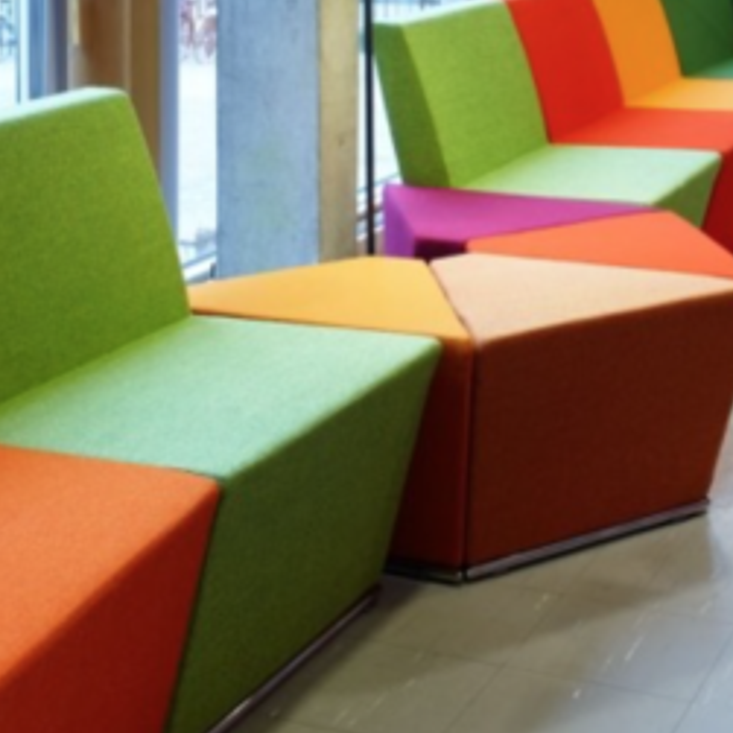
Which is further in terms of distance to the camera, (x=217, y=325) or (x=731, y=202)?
(x=731, y=202)

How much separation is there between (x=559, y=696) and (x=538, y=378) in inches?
27.2

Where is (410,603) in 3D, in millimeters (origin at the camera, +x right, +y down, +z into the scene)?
(84, 456, 4134)

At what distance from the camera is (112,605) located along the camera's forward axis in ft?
9.42

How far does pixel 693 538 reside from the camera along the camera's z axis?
4.52 metres

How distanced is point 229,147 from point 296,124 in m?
0.26

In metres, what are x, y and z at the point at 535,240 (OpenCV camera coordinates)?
(0.40, -0.30, 5.05)

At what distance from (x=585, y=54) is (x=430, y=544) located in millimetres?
3621

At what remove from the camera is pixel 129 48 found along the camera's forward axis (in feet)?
19.3

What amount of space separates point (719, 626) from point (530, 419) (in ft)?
1.74

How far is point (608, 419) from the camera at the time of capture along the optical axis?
4344mm

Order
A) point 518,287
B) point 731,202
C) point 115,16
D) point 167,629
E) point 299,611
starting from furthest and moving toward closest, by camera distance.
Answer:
1. point 731,202
2. point 115,16
3. point 518,287
4. point 299,611
5. point 167,629

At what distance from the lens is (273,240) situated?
6445 millimetres

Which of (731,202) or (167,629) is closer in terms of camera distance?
(167,629)

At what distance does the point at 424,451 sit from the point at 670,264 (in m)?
0.88

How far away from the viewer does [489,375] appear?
4.04 metres

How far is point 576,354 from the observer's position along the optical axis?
4.18 meters

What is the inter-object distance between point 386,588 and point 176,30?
253cm

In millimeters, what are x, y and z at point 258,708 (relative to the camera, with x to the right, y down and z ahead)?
(-184, 580, 3643)

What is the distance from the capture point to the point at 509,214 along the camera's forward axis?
216 inches

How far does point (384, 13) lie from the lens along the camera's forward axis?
7853mm

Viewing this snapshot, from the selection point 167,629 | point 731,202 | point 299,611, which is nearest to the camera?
point 167,629

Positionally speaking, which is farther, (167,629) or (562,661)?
(562,661)
